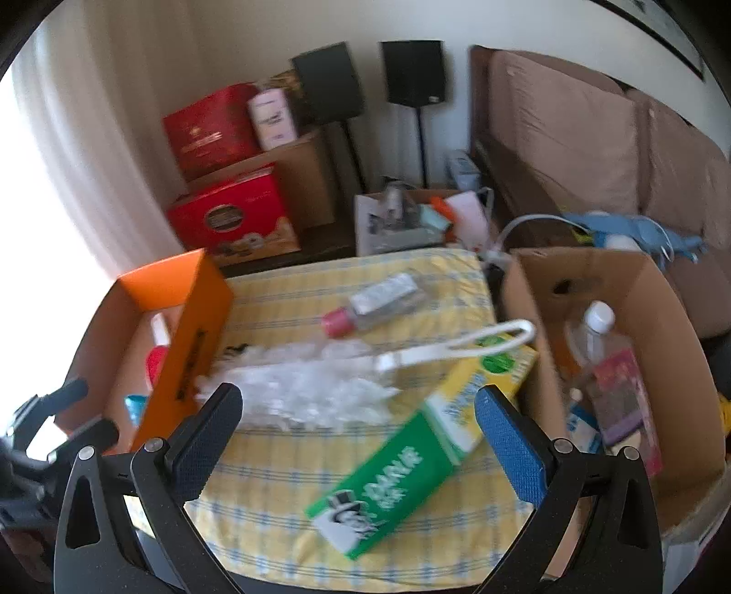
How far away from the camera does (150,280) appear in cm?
37.6

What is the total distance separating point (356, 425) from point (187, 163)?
74.5 centimetres

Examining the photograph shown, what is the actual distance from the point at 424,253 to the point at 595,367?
0.28m

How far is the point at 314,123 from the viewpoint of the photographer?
2.330ft

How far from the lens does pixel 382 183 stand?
3.301ft

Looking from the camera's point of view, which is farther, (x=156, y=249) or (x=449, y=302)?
(x=156, y=249)

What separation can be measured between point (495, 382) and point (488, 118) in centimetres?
95.3

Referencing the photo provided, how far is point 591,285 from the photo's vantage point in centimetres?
29.6

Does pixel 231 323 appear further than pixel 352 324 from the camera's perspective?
Yes

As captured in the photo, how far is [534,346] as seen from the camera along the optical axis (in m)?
0.22

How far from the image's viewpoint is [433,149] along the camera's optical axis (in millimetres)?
937

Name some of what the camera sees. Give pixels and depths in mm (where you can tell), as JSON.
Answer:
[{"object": "bottle", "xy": [595, 333], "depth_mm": 214}, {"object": "pink cap", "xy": [339, 323], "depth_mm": 307}, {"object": "brown cardboard box", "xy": [639, 293]}, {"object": "orange box", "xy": [182, 320], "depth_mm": 265}, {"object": "white fluffy duster", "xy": [309, 383], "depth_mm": 227}, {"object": "sofa", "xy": [570, 150], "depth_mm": 546}]

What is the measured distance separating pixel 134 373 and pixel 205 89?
0.90 m

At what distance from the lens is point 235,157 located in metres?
0.60

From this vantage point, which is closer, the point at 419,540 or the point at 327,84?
the point at 419,540

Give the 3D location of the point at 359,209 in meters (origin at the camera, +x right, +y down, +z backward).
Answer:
(0.004, -0.248, -0.709)

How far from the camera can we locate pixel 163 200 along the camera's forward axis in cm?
59.8

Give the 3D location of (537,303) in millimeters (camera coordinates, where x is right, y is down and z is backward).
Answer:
(247, -1, -331)
